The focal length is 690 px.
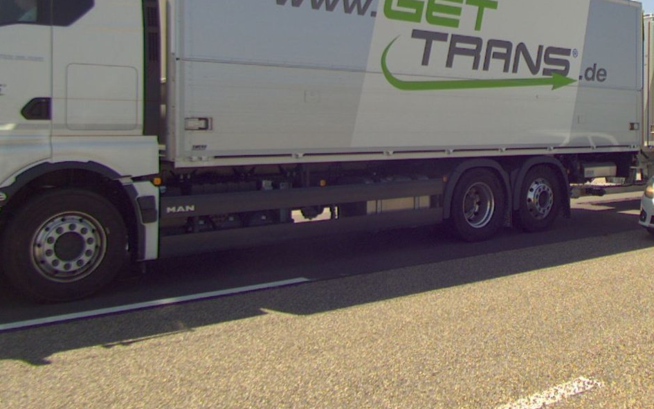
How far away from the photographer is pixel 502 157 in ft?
34.3

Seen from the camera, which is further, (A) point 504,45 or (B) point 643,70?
(B) point 643,70

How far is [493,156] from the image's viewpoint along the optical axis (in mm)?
9914

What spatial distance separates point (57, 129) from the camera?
252 inches

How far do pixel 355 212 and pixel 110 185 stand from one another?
2.87 meters

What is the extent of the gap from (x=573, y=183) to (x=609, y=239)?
175 cm

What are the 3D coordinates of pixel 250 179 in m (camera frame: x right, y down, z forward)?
(-0.78, -0.26, 7.40)

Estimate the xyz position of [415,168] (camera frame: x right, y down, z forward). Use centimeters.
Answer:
(125, -48, 958)

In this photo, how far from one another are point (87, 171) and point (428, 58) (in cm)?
407

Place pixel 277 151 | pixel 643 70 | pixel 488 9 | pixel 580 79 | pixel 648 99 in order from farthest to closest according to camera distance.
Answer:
pixel 648 99 > pixel 643 70 > pixel 580 79 > pixel 488 9 > pixel 277 151

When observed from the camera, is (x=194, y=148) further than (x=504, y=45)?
No

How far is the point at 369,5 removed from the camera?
25.9 ft

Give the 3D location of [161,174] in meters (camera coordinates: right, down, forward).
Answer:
(-1.60, -0.30, 7.11)

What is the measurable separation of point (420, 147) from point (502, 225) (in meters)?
2.69

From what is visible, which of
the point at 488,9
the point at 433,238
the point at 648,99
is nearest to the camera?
the point at 488,9

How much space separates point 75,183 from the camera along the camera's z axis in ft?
21.9

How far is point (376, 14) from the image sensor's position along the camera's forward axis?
314 inches

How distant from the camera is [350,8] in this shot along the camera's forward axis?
7776 mm

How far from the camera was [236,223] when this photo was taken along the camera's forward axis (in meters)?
7.42

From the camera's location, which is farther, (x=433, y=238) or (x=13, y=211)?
(x=433, y=238)

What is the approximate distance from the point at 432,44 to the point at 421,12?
1.32 feet

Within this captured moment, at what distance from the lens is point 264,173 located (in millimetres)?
7991

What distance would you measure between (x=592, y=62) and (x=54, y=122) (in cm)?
770
